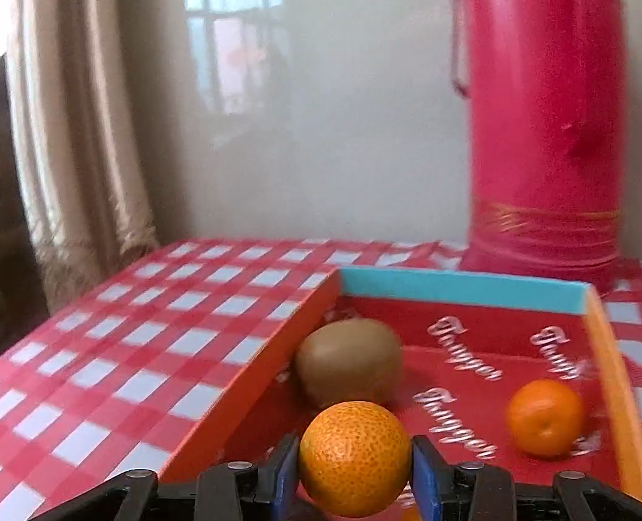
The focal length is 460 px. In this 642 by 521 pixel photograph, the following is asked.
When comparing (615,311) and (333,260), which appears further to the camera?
(333,260)

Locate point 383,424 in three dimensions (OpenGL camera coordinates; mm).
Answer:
(17, -45, -120)

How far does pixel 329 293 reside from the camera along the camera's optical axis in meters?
0.290

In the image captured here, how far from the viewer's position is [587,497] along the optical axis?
7.4cm

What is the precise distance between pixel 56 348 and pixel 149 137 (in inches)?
15.23

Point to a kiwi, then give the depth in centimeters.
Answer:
(350,363), 22.3 centimeters

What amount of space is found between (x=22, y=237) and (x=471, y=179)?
0.660 metres

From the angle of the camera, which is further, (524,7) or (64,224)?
(64,224)

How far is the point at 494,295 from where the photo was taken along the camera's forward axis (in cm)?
26.9

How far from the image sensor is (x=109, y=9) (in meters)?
0.525

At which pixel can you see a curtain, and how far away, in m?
[68,97], 0.543 m

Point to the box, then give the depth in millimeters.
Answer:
(620, 379), 159 millimeters

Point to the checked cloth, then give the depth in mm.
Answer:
[111, 354], 341 mm

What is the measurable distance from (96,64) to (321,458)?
0.625 m

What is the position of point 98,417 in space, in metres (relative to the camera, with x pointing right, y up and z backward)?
(-0.149, -0.097, -0.264)

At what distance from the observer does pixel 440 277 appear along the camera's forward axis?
0.281 m

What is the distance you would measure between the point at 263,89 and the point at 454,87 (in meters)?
0.234

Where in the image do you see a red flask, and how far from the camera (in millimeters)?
(540, 109), 301 millimeters

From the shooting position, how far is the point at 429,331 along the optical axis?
0.292 m

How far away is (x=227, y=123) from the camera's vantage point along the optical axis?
587 mm

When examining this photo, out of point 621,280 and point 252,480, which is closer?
point 252,480

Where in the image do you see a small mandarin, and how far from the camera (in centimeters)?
(546,418), 18.1 centimeters

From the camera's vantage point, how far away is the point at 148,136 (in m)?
0.646
